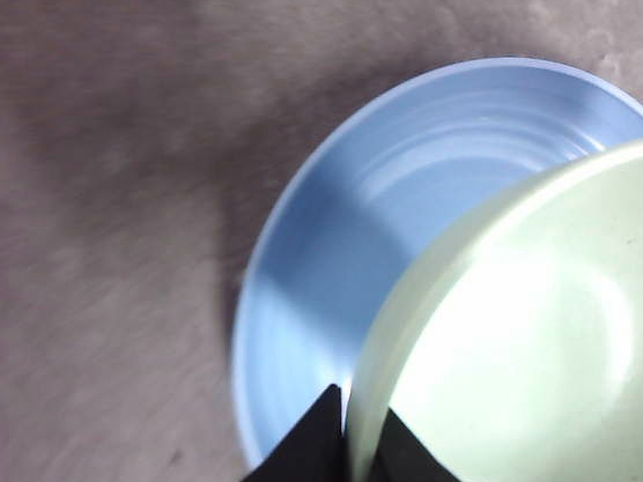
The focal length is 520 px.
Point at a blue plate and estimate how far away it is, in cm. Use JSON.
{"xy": [466, 128], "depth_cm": 19.6}
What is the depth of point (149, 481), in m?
0.187
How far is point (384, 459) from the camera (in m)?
0.087
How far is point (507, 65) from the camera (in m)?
0.181
